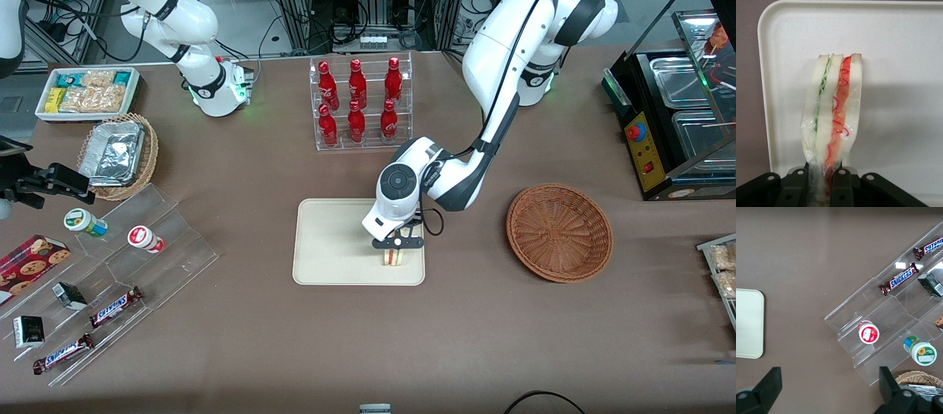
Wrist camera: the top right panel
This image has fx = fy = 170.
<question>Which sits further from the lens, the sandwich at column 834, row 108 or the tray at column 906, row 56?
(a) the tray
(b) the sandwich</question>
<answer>(a)</answer>
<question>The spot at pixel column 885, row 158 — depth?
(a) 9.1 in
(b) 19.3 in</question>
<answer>(a)</answer>
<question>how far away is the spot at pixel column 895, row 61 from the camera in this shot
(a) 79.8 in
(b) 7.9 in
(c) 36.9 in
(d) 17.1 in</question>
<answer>(b)</answer>
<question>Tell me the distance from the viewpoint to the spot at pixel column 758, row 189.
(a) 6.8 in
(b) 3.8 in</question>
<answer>(b)</answer>
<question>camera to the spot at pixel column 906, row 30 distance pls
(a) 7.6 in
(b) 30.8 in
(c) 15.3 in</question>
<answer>(a)</answer>
